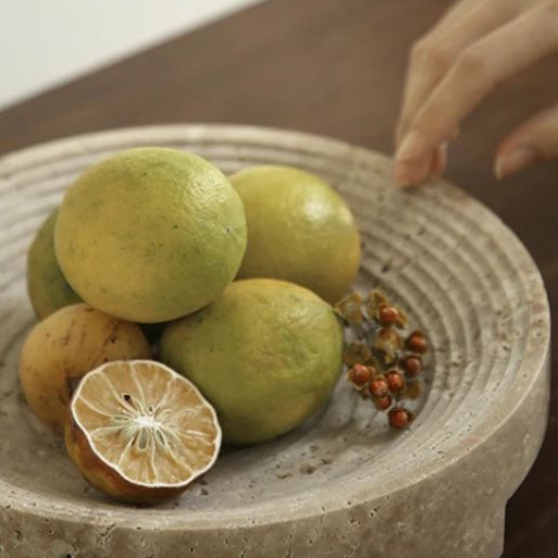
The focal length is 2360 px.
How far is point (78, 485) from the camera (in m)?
0.770
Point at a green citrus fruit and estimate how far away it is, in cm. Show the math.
Pixel: (150, 234)
Edge pixels: (57, 247), (244, 219)
Size in the image = sqrt((244 - 57)^2 + (247 - 219)^2) = 189 px
Actual size ≈ 6.3 cm
Distance = focal length * actual size / size in the image = 2360 * 6.3 / 189 = 78.7 cm
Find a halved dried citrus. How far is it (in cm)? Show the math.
Pixel: (140, 431)
Edge pixels: (71, 409), (218, 455)
Size in the image = sqrt((218 - 71)^2 + (455 - 409)^2) = 154 px
Actual size ≈ 4.9 cm
Distance = focal length * actual size / size in the image = 2360 * 4.9 / 154 = 75.1 cm
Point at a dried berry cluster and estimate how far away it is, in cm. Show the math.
Pixel: (383, 355)
Edge pixels: (359, 293), (406, 426)
Size in the image = sqrt((406 - 359)^2 + (426 - 293)^2) = 141 px
Actual size ≈ 4.9 cm
Distance = focal length * actual size / size in the image = 2360 * 4.9 / 141 = 82.0 cm
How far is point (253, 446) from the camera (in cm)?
79.4
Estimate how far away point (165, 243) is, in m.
0.775
